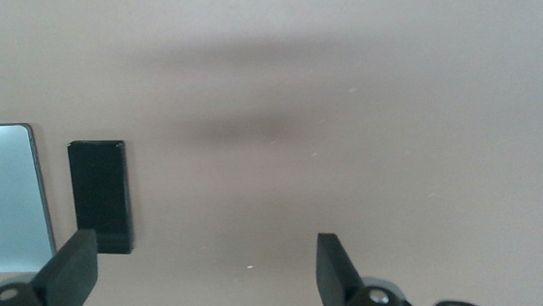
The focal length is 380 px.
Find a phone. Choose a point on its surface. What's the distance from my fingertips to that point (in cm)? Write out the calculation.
Where the fingertips would meet: at (211, 241), depth ≈ 16.4 cm
Phone: at (99, 170), depth ≈ 48.3 cm
Forward = object depth - fingertip depth = 48.3 - 16.4 = 31.9 cm
Right of the fingertips ≈ -16.6 cm
Down from the fingertips ≈ 2.5 cm
Distance = sqrt(forward^2 + right^2 + down^2) = sqrt(31.9^2 + (-16.6)^2 + 2.5^2) = 36.0 cm
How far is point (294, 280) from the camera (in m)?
0.519
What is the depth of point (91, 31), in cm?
44.7
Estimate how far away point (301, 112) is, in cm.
46.2
